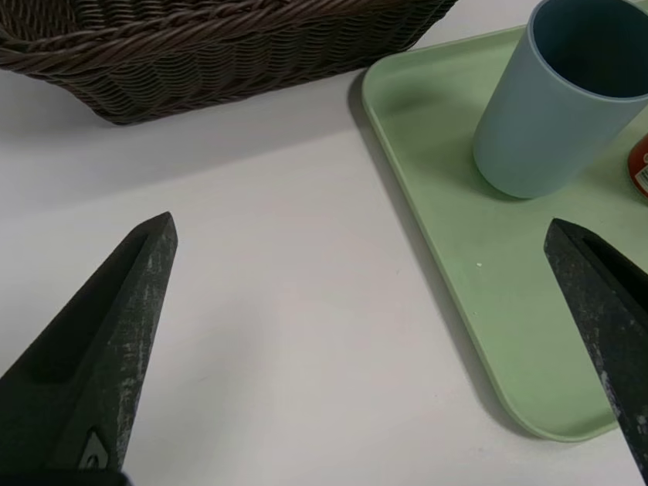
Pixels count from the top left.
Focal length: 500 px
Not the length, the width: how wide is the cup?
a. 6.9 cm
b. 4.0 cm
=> a
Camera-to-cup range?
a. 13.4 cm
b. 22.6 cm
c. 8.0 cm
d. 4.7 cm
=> b
